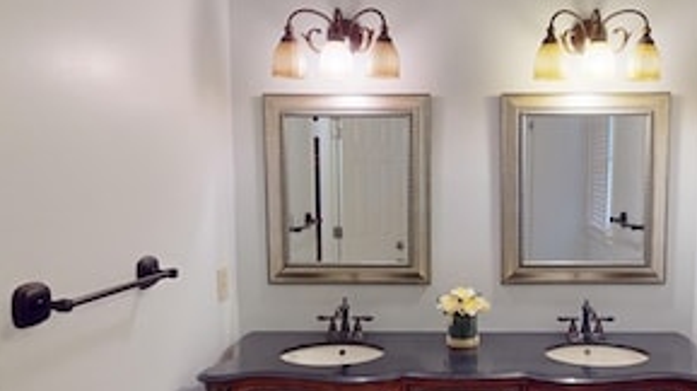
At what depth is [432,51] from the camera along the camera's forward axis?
7.98 ft

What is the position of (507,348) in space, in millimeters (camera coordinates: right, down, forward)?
(607, 577, 2224)

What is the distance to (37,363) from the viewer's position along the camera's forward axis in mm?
1481

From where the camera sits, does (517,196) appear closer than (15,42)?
No

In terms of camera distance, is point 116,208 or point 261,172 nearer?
point 116,208

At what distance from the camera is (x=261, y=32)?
8.41ft

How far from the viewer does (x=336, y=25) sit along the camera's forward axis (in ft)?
7.92

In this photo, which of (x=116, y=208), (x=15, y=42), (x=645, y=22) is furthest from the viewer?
(x=645, y=22)

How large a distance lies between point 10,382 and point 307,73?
1.51m

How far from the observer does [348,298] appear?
100 inches

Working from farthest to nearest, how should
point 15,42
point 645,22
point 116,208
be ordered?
point 645,22, point 116,208, point 15,42

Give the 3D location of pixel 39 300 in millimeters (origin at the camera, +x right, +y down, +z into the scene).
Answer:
(-637, 228, 1449)

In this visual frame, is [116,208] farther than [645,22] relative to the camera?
No

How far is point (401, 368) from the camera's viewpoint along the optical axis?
6.84 feet

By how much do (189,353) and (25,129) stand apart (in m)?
1.04

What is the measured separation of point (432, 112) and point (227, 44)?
84 centimetres

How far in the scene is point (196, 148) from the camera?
91.0 inches

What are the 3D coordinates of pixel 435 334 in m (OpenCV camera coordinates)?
(0.37, 0.57, 2.46)

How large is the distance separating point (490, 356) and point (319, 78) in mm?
1265

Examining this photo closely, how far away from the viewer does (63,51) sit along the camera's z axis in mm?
1600

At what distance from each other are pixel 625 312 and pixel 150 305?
174 centimetres

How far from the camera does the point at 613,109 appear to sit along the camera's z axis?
90.1 inches

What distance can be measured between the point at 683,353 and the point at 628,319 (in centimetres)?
30
